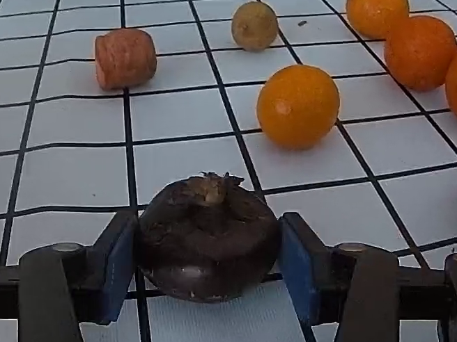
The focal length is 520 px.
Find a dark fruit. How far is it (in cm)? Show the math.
Position in the image: (207, 239)
Edge pixels: (157, 288), (254, 194)
Span in the image = sqrt((254 - 157)^2 + (288 - 194)^2) = 135 px
Actual span ≈ 3.8 cm
Depth = focal length * actual span / span in the image = 520 * 3.8 / 135 = 14.6 cm
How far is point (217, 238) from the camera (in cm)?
13.4
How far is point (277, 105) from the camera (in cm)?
20.4
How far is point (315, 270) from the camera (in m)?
0.10
